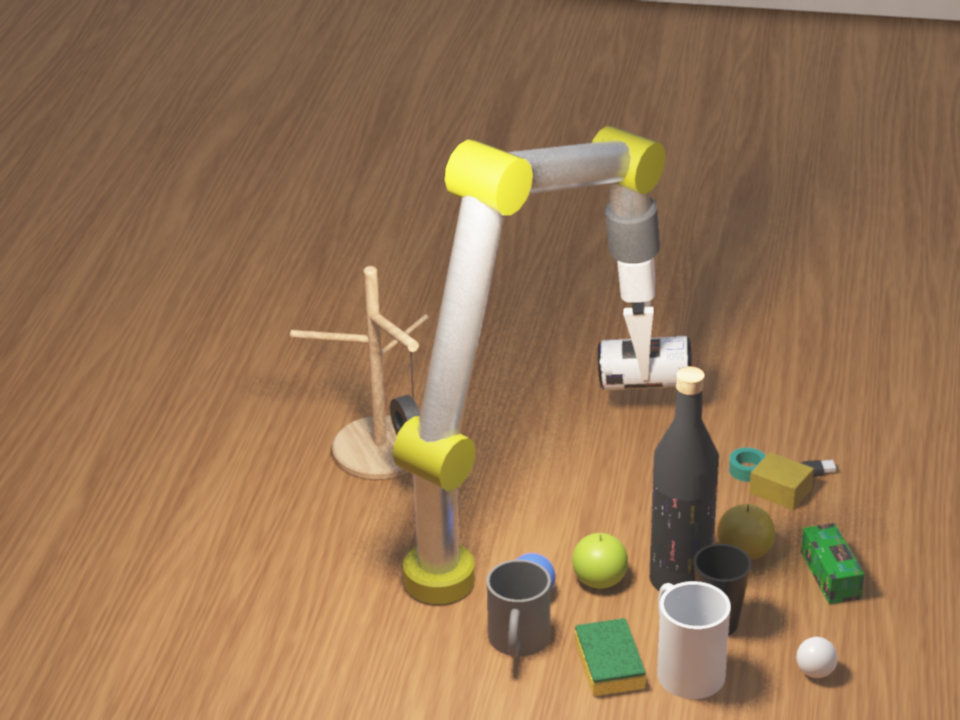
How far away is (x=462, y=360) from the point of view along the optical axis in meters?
2.249

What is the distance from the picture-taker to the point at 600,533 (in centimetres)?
240.5

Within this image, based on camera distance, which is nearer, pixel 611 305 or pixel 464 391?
pixel 464 391

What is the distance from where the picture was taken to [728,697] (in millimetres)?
2253

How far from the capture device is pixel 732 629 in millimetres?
2334

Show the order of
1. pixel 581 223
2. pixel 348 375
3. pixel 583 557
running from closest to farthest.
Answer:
pixel 583 557 → pixel 348 375 → pixel 581 223

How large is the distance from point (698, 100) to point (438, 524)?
135.2cm

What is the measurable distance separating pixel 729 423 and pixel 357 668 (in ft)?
2.180

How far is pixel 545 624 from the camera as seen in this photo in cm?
230.8

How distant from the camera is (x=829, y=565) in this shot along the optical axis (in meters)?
2.374

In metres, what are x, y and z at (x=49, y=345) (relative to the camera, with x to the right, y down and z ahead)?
(-0.619, -0.021, 2.866)

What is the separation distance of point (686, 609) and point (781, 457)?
1.183 feet

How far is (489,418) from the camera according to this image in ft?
8.856

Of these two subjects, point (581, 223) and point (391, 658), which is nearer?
point (391, 658)

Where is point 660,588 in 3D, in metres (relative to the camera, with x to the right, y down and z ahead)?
(0.217, 0.275, 2.398)

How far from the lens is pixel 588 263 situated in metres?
3.020

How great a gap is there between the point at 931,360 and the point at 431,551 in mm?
842
